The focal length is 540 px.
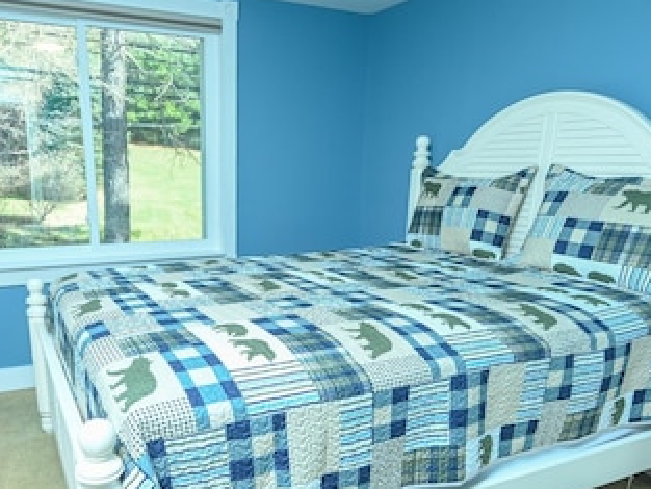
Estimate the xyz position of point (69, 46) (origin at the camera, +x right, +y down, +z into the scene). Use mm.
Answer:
(-1367, -1032, 2810)

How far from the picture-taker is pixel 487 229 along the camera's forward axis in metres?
2.64

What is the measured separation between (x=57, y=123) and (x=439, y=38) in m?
2.16

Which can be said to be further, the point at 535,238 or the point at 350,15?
the point at 350,15

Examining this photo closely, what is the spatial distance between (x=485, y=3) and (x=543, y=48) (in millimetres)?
445

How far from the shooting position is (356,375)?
4.07 ft

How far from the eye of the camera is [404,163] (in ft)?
11.7

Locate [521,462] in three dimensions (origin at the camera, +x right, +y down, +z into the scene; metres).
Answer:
(0.55, 0.64, 1.60)

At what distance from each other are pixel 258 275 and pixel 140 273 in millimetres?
471

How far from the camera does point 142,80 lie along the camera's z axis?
3.07 meters

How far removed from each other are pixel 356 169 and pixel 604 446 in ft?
8.07

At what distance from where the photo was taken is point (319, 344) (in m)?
1.30

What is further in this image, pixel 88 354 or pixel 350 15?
pixel 350 15

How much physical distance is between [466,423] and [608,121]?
63.0 inches

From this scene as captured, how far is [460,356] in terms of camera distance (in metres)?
1.41

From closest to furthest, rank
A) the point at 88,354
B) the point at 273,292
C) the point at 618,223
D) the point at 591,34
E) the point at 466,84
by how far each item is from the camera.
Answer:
1. the point at 88,354
2. the point at 273,292
3. the point at 618,223
4. the point at 591,34
5. the point at 466,84

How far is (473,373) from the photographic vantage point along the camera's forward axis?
1411 mm

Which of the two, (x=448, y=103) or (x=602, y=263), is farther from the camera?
(x=448, y=103)

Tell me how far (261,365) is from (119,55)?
8.04 feet

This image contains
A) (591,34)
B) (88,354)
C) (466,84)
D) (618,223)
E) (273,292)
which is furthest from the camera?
(466,84)

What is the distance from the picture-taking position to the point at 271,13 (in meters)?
3.34

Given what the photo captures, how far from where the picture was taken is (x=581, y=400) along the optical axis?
5.44 ft

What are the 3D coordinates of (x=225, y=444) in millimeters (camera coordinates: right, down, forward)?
(-208, 412, 1046)
